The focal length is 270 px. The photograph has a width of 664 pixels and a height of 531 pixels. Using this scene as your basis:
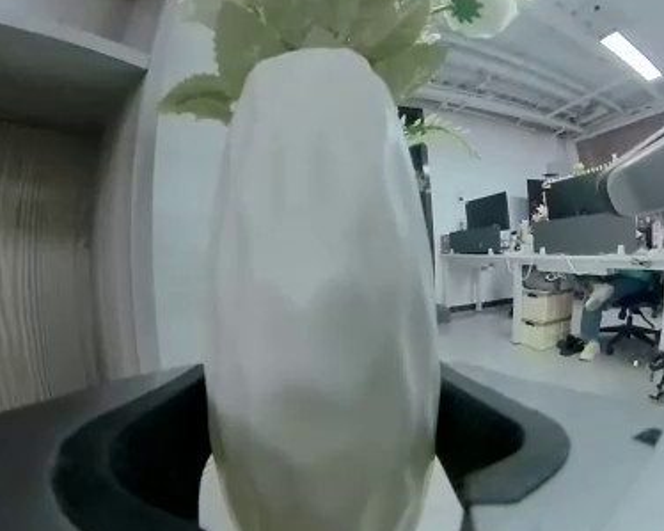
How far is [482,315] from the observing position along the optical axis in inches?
120.49

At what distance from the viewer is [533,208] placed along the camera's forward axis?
3.002 metres

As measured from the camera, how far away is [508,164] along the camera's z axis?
3.287m

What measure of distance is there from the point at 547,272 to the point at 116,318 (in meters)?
2.412

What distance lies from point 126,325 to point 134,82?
0.161 m

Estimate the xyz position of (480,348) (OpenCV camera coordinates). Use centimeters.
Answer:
(123.2, 71.0, 208.0)

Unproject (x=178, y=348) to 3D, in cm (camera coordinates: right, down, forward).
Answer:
(-15.8, 9.0, 25.2)

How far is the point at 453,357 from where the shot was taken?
77.14 inches

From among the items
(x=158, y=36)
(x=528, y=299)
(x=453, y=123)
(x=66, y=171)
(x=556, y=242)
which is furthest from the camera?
(x=453, y=123)

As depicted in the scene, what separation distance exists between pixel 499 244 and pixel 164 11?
2.620 meters

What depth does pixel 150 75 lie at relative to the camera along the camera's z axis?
0.122m

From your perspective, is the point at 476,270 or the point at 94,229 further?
the point at 476,270

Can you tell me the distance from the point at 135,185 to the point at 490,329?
9.954ft

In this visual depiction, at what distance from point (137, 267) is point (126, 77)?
126mm

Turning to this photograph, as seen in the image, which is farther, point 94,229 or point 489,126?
point 489,126

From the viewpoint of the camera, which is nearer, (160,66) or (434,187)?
(160,66)

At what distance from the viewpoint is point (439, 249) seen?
3.173 meters

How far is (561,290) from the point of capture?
5.893 ft

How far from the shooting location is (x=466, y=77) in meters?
2.533

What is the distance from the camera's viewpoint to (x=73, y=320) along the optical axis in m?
0.183

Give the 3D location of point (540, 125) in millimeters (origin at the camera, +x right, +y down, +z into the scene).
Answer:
(3348, -2123, 3330)

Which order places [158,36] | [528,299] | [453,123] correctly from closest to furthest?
[158,36] < [528,299] < [453,123]

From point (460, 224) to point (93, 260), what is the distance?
357.4cm
